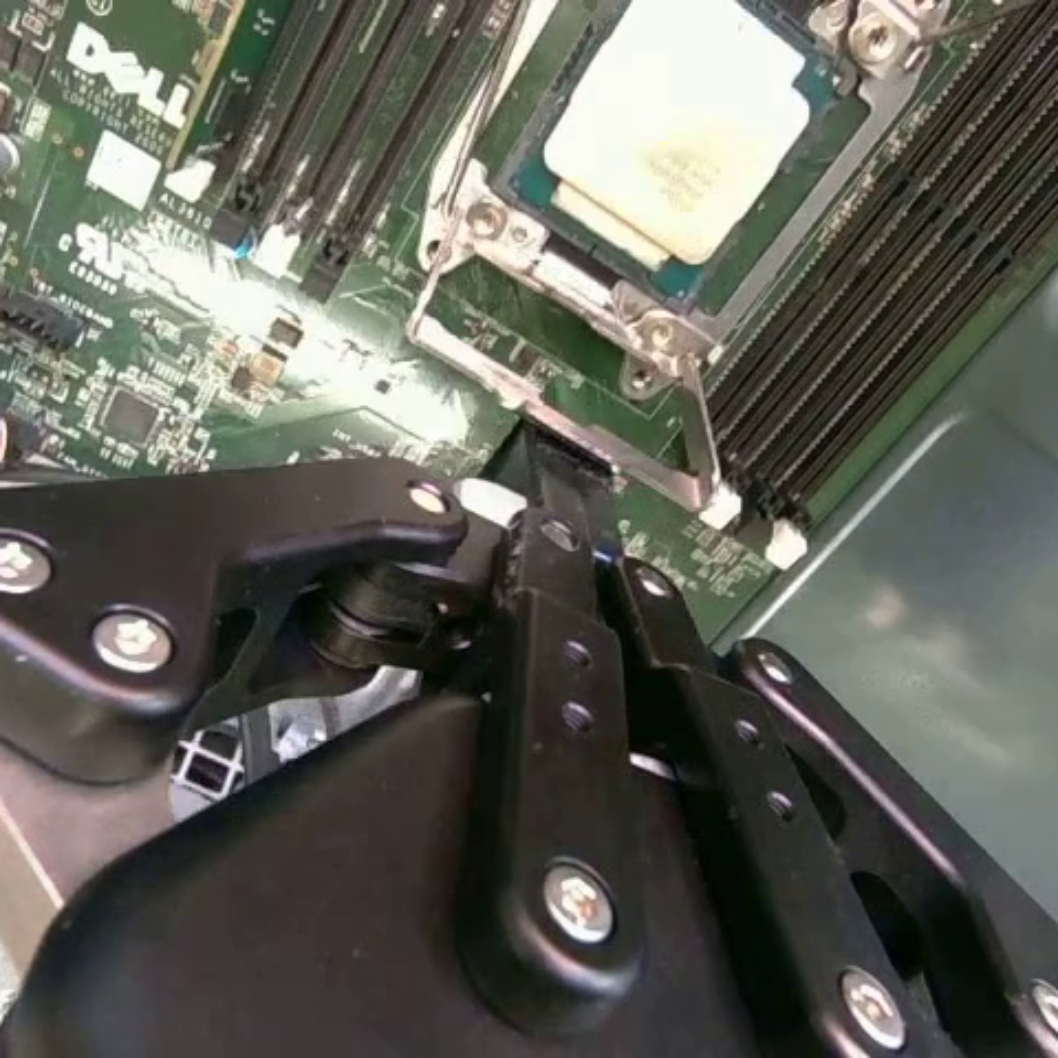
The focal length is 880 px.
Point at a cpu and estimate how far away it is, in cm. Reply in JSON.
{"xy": [679, 131], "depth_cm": 17.6}
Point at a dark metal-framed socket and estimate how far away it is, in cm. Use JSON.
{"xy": [514, 232], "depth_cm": 19.0}
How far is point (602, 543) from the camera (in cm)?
14.7
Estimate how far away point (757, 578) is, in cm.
23.6
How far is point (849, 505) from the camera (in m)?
0.22
